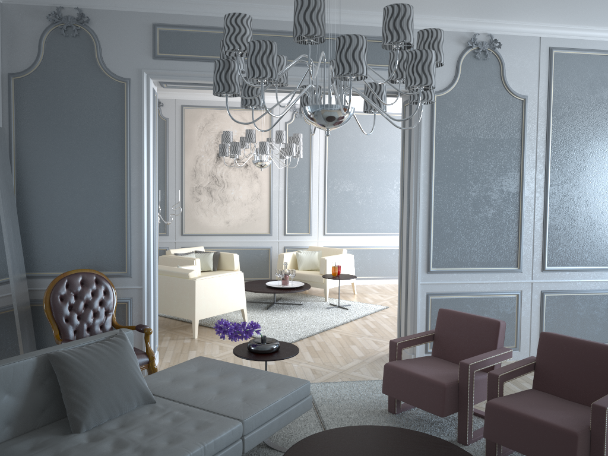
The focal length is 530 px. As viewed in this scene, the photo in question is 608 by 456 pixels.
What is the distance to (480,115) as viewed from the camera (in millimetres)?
4227

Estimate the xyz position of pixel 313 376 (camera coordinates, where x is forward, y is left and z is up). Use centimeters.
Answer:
(394, -7, -118)

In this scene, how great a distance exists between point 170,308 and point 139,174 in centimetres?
176

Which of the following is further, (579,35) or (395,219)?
(395,219)

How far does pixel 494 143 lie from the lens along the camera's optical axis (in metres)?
4.25

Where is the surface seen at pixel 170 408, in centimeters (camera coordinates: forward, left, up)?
(244, 62, -88)

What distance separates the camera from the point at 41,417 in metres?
2.25

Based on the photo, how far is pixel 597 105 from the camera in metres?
4.38

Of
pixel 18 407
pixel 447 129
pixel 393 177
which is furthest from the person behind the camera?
pixel 393 177

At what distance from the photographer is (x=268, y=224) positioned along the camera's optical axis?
25.1ft

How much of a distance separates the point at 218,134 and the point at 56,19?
3.84 m

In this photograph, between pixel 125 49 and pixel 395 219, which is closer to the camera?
pixel 125 49

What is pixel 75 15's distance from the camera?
3.72 metres

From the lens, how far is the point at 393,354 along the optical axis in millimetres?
3245

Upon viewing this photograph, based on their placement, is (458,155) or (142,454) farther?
(458,155)

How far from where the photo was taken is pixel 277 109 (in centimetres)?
760

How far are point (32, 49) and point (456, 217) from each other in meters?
3.39

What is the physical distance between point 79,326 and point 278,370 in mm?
1487

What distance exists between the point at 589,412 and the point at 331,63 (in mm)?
2121

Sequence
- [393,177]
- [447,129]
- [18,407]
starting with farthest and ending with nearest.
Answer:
[393,177]
[447,129]
[18,407]

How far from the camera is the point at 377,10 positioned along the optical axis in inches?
156

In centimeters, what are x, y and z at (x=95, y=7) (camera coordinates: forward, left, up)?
(374, 148, 150)

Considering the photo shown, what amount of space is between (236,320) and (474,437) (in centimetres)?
315
